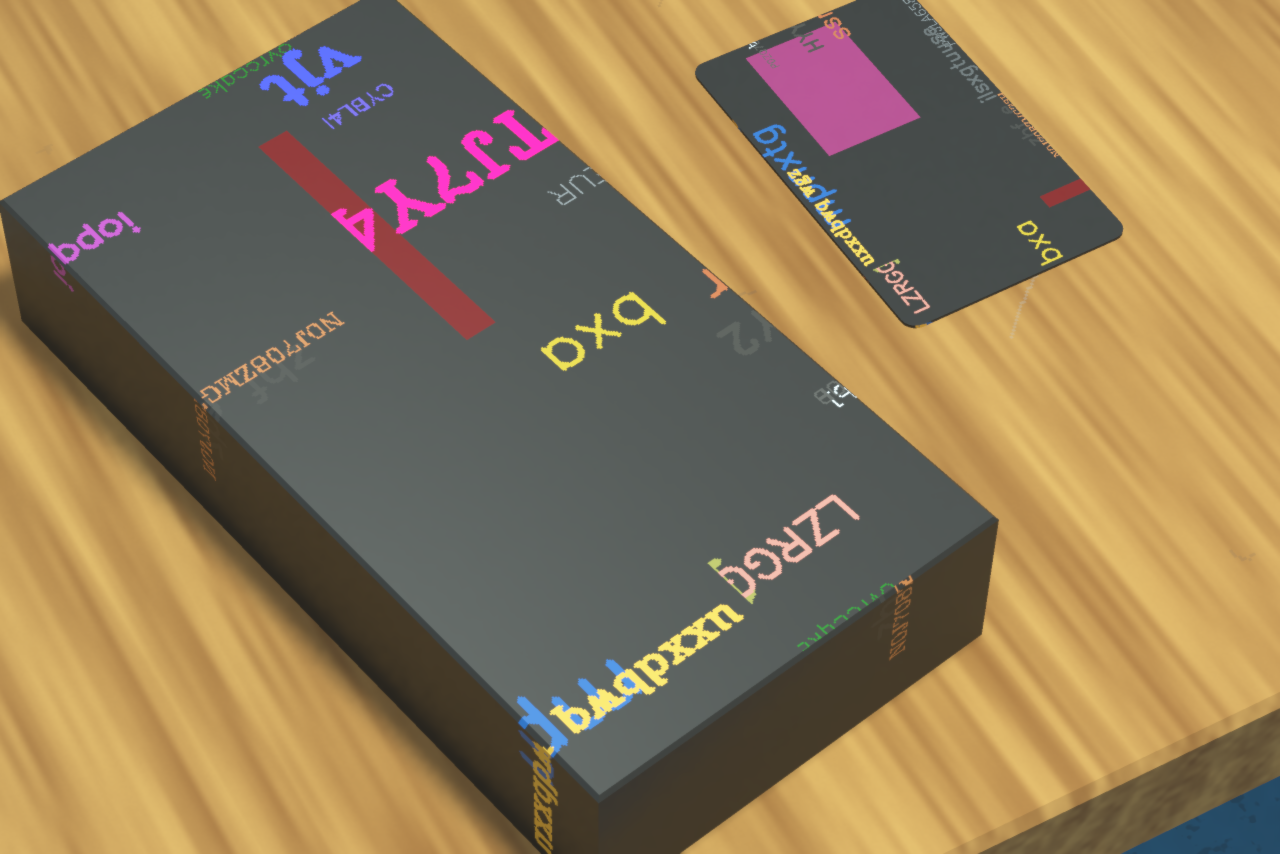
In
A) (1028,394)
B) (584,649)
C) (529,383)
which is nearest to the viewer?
(584,649)

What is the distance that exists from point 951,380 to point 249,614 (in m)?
0.147

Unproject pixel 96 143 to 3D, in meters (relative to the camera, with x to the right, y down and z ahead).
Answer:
(-0.114, -0.060, 0.709)

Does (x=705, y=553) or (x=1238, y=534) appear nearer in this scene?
(x=705, y=553)

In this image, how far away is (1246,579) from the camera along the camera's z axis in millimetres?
639

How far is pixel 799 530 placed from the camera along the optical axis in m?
0.599

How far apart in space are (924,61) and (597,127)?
7.3cm

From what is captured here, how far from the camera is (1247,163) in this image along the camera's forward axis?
0.708 m

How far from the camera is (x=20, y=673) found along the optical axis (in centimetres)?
62.2

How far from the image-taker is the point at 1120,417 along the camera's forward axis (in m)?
0.664

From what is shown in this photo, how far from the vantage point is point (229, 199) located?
0.649 m

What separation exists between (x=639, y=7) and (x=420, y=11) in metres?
0.048

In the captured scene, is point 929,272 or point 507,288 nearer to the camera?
point 507,288

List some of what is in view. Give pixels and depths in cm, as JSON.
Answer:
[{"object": "card", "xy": [908, 156], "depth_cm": 70.8}]

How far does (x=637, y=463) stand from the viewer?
0.609m

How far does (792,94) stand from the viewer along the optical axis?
2.358 feet

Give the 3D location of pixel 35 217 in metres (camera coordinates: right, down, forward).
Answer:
(-0.116, -0.040, 0.646)
